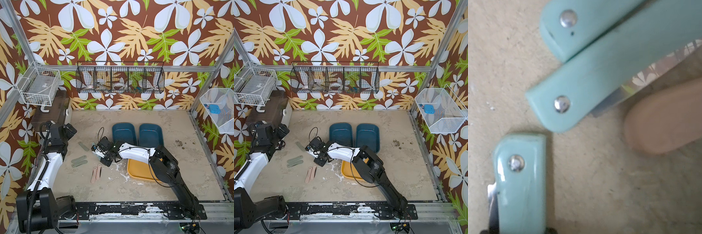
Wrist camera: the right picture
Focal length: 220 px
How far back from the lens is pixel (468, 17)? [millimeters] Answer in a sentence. From where the picture was taken, pixel (468, 17) is about 83mm away.
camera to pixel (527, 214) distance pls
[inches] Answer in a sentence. The camera is separated from pixel (527, 214) by 3.3in.
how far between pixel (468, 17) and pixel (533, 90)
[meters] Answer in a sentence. Measured in 3D, the distance from pixel (468, 17) to pixel (533, 90) is 0.041m.
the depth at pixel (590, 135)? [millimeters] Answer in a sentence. Along the camera's viewing axis, pixel (590, 135) is 103mm out.
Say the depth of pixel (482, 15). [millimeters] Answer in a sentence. Relative to the camera, pixel (482, 15) sits at a depth of 85mm.
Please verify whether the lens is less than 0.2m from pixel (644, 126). yes
